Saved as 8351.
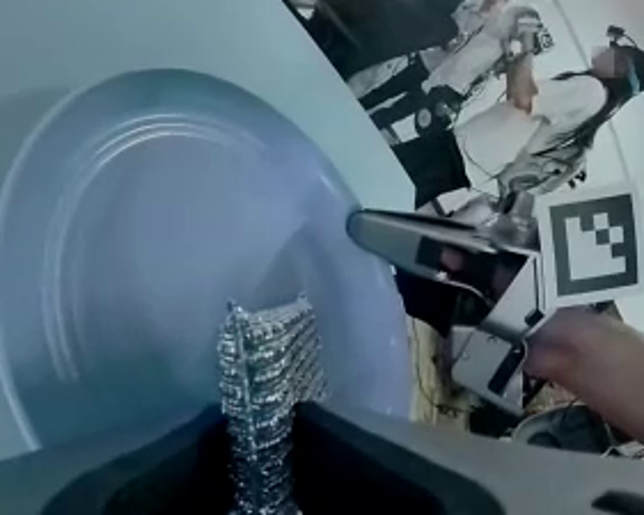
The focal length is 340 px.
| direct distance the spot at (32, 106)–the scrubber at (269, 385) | 18 centimetres |
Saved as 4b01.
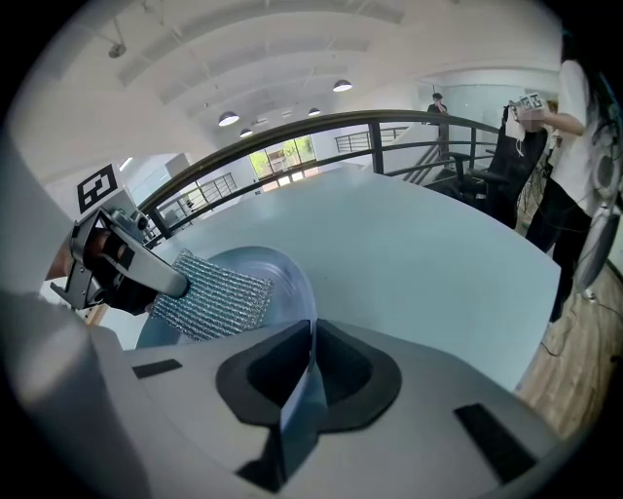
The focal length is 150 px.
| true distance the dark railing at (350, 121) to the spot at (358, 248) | 82 centimetres |
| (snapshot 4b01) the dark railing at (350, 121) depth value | 64 centimetres |
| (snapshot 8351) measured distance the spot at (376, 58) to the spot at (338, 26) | 22 centimetres |
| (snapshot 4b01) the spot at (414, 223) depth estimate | 22 centimetres |
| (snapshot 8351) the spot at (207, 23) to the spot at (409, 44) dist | 107 centimetres |
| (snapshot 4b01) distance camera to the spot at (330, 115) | 61 centimetres |
